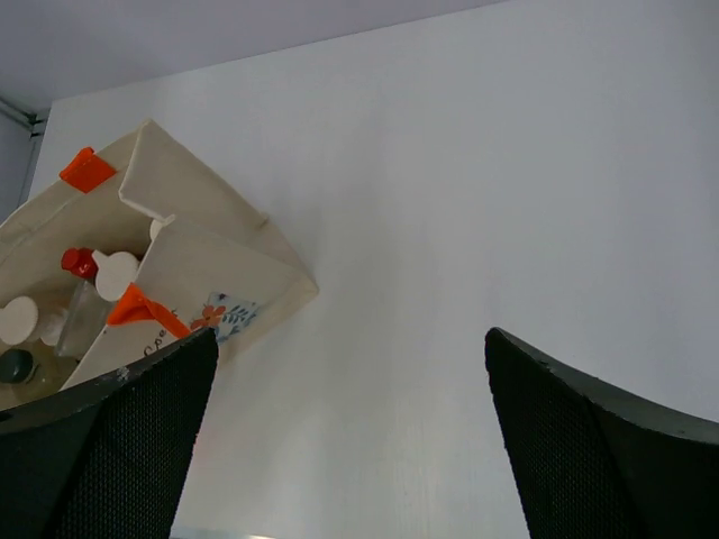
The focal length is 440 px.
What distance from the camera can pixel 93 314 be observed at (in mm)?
455

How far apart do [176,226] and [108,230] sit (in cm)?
17.5

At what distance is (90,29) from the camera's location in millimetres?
676

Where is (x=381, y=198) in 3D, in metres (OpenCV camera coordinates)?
(0.029, -0.099, 0.580)

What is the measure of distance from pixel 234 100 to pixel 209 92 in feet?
0.190

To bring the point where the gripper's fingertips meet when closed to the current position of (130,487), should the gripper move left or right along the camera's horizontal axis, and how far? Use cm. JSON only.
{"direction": "left", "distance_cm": 4.5}

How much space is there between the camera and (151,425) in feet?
0.337

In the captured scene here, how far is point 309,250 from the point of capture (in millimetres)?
590

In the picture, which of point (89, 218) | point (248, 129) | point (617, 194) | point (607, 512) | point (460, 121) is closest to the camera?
point (607, 512)

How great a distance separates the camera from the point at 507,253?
1.683 feet

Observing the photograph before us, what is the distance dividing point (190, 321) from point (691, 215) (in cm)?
53.4

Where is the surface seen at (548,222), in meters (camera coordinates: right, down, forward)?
(0.220, -0.059, 0.509)

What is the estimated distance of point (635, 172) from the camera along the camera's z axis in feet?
1.631

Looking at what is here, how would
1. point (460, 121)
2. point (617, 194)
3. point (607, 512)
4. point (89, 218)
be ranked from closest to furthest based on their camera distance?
point (607, 512) → point (89, 218) → point (617, 194) → point (460, 121)

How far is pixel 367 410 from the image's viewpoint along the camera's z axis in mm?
511

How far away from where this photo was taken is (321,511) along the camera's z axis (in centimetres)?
49.4

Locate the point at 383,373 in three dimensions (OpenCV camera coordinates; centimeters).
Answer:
(2.8, 11.8, 51.8)

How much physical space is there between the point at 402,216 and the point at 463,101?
0.179 m

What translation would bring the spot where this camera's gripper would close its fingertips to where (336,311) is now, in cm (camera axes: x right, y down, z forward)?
(-2.5, 2.8, 40.6)

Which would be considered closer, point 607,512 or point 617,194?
point 607,512

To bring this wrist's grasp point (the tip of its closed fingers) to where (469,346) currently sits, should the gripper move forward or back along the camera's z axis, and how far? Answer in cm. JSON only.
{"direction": "forward", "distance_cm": 34.8}

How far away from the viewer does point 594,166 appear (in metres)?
0.512

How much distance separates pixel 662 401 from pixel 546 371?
42.8cm

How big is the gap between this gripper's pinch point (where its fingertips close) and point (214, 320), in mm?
341

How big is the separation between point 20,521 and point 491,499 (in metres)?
0.471

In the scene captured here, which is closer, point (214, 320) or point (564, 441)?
point (564, 441)

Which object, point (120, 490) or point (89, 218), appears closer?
point (120, 490)
